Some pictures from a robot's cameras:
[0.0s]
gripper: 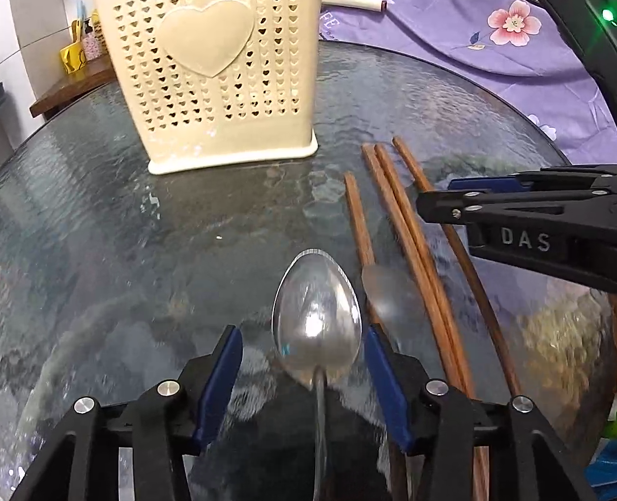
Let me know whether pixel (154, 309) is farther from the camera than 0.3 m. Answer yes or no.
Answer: No
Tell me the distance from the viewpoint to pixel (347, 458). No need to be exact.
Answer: 0.10 m
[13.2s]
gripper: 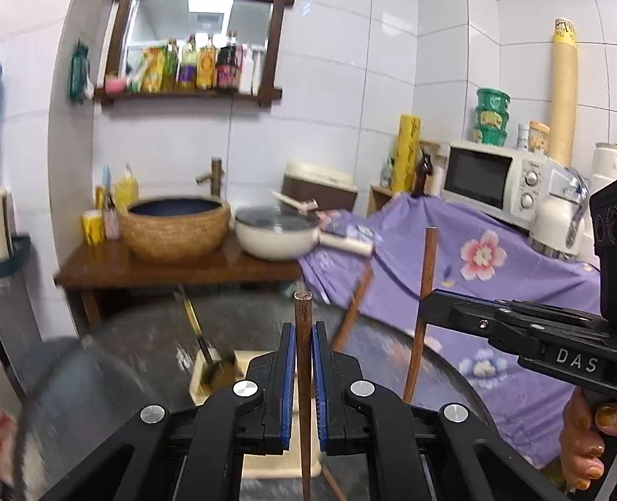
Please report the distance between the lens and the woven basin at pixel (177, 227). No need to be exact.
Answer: 0.80 m
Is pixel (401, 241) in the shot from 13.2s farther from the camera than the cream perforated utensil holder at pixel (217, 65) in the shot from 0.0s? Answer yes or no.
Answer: Yes
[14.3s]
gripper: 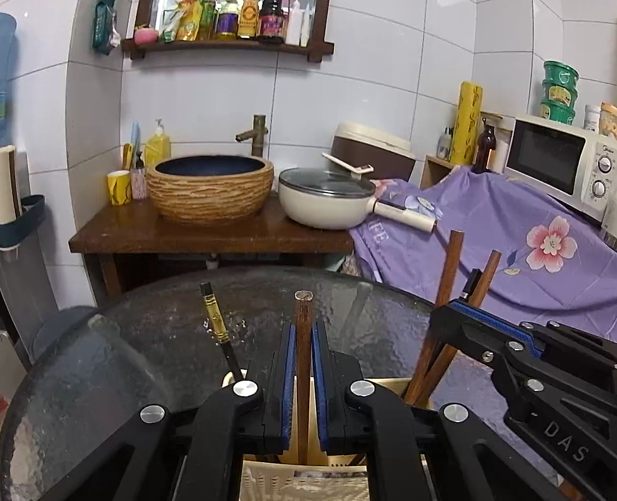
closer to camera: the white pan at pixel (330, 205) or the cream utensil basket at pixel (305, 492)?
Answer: The cream utensil basket
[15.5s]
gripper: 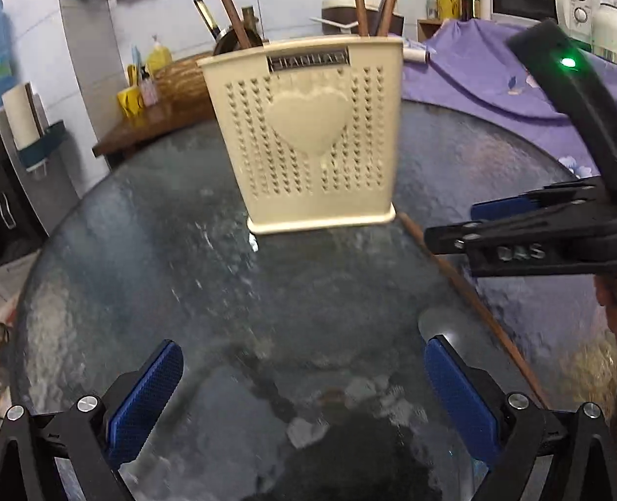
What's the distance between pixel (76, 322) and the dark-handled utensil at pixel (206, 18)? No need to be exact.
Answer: 0.30 m
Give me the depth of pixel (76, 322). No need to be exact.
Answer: 0.21 m
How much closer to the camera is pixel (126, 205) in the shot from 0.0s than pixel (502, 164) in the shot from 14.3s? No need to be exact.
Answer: 0.73 m
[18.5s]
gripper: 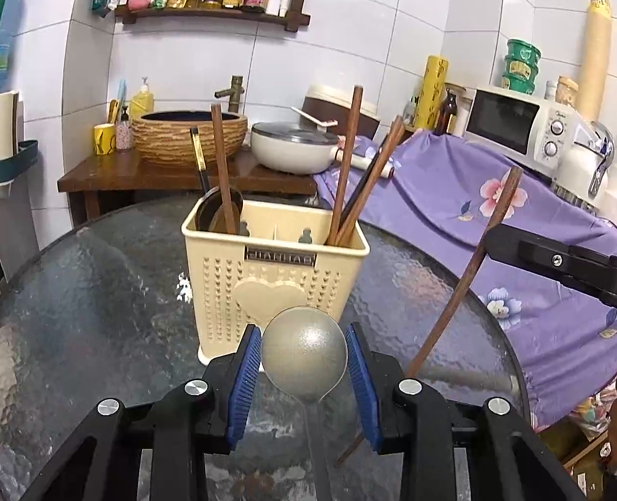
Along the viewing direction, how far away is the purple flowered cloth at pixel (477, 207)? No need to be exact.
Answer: 0.82 m
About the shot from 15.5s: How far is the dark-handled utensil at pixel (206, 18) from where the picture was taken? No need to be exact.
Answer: 0.19 m
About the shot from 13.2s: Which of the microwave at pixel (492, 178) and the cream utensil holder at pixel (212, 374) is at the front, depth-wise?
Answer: The cream utensil holder
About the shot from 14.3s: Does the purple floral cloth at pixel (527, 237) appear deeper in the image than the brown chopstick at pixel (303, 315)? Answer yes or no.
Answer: Yes
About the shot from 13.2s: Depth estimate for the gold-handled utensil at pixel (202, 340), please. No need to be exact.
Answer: 0.29 m
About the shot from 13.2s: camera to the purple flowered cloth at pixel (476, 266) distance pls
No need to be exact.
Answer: 0.83 m
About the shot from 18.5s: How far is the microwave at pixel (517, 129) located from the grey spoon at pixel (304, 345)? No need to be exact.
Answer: 1.07 m
